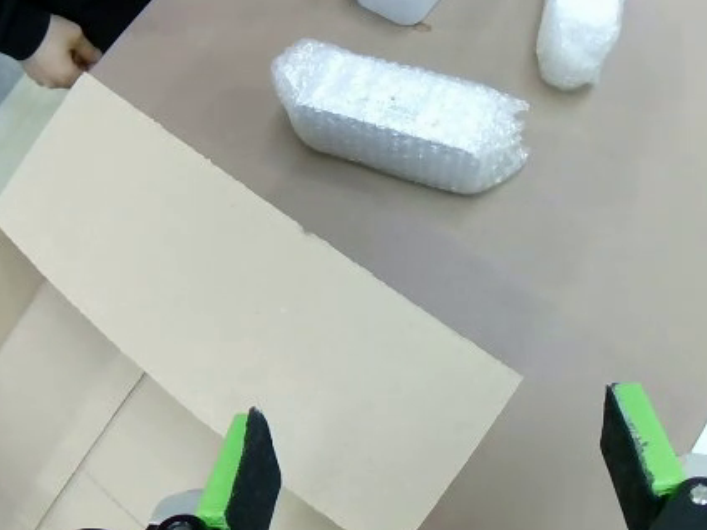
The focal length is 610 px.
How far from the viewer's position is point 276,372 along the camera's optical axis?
31.8 centimetres

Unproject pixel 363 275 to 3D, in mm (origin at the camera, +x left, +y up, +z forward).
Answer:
(-5, -5, 319)

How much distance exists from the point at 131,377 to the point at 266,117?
0.23 m

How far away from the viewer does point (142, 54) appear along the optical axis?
0.51m

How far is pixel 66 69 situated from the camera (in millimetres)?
624

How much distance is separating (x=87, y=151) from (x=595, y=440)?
396mm

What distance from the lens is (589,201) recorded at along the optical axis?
43.2 centimetres

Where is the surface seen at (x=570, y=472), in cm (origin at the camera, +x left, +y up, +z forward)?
(-15.1, -14.8, 39.1)

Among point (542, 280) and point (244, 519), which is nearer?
point (244, 519)

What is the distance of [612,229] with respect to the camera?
0.42 meters

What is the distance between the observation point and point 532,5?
0.47 m

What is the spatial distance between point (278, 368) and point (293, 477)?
59 mm

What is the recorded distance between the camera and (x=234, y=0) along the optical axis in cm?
50.8

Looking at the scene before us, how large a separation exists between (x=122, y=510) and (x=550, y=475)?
31.8 cm

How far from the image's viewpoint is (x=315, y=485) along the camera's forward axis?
1.002 feet

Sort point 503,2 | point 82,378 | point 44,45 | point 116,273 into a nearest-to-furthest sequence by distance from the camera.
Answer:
point 116,273
point 82,378
point 503,2
point 44,45

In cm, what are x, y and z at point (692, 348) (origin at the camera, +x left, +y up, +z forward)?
(-25.1, -6.5, 39.8)

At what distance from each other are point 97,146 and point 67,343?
0.18 m

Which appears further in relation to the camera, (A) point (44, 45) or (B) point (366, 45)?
(A) point (44, 45)

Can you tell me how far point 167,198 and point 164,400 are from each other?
168 mm

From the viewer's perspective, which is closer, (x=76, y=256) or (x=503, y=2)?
(x=76, y=256)

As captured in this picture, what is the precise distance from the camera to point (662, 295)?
410 millimetres

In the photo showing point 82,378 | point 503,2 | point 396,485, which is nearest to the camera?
point 396,485
